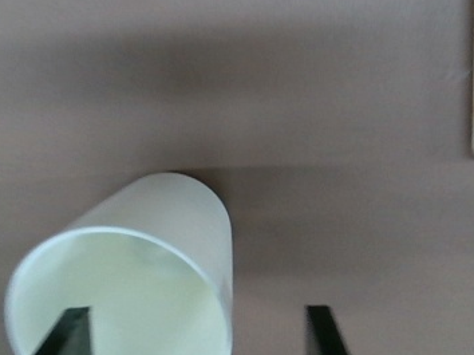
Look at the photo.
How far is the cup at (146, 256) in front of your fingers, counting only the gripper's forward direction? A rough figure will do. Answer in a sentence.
The forward distance from the fingertips along the tool axis to the cup at (146, 256) is 8 centimeters.
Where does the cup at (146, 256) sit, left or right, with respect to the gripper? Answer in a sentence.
With respect to the fingers, the cup at (146, 256) is located on the left.
